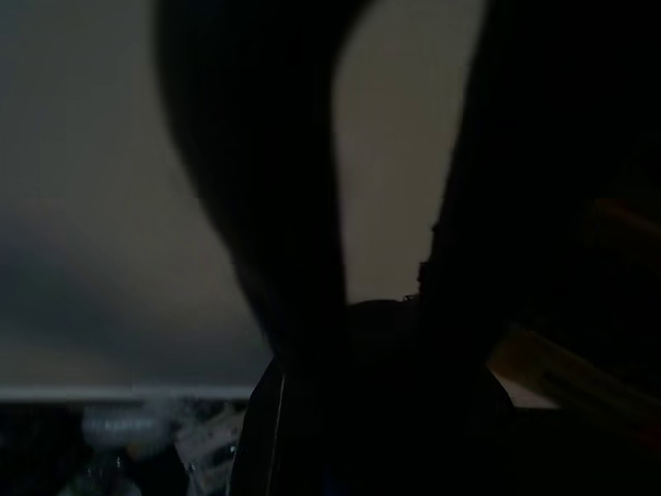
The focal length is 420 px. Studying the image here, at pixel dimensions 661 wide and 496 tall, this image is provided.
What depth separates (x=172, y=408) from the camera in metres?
0.365

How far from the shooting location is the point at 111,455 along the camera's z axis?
0.362 m

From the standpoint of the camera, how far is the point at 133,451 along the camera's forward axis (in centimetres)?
36.4

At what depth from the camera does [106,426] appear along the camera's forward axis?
0.362 metres

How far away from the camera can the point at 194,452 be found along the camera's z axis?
0.359 m

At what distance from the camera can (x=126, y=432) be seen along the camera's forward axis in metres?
0.364

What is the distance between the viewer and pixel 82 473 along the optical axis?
1.172ft
